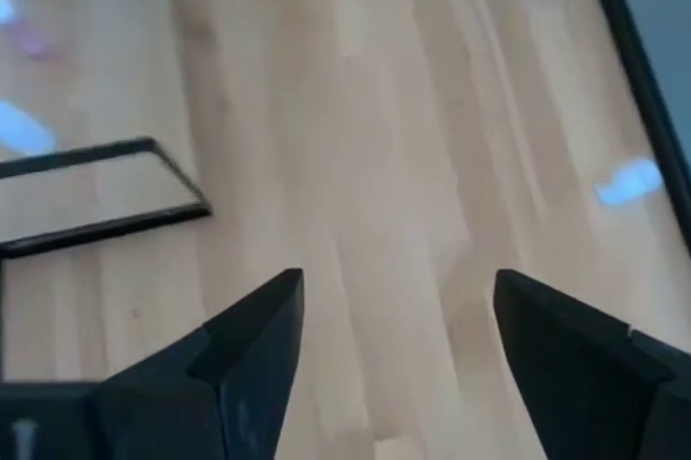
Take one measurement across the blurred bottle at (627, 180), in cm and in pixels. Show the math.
Real size ≈ 3.9 cm
Edge pixels: (621, 167), (635, 199)
Size in the image = √((635 - 621)² + (199 - 167)²) = 35 px
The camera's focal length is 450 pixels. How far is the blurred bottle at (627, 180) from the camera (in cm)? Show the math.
Distance = focal length × real size / size in the image = 450 × 3.9 / 35 = 50.1 cm
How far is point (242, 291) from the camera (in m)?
0.447
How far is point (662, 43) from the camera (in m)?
1.615
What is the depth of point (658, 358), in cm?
6.1
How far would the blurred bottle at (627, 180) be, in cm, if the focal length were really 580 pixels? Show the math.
Distance = focal length × real size / size in the image = 580 × 3.9 / 35 = 64.6 cm
